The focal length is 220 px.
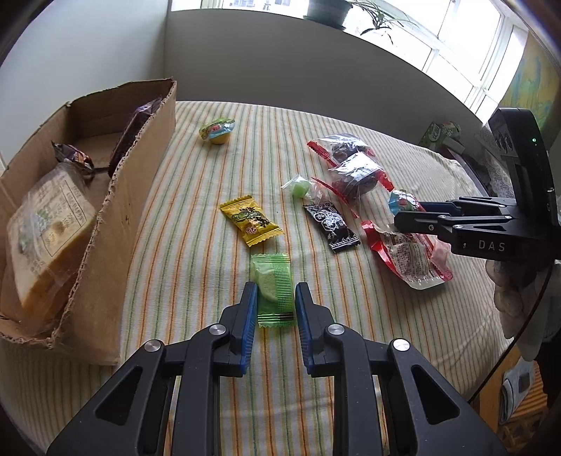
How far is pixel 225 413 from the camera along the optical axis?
0.272 feet

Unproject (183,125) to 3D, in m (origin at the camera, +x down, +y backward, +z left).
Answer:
(-0.133, -0.224, 0.114)

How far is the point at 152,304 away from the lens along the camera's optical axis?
0.109 meters

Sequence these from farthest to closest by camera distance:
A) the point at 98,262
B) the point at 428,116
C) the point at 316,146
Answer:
1. the point at 428,116
2. the point at 316,146
3. the point at 98,262

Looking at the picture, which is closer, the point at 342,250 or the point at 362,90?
the point at 342,250

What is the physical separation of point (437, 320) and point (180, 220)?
0.750 feet

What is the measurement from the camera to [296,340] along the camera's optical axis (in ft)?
0.380

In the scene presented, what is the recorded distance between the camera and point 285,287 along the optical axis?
0.405 feet

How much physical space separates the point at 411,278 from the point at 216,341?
15.5 cm

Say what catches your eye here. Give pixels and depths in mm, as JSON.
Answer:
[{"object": "green candy wrapper", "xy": [272, 291], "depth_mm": 121}, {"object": "cardboard box", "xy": [116, 225], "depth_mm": 87}, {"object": "striped tablecloth", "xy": [196, 267], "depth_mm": 129}]

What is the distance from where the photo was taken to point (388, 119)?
0.716 metres

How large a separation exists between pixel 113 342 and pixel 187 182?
136 millimetres

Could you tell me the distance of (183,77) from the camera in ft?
1.718

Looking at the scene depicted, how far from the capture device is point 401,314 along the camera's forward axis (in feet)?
0.454

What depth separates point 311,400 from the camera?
0.095 meters

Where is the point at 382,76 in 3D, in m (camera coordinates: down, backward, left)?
(-0.567, -0.559, -0.382)

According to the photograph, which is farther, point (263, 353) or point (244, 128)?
point (244, 128)

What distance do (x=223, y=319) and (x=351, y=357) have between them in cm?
5.5
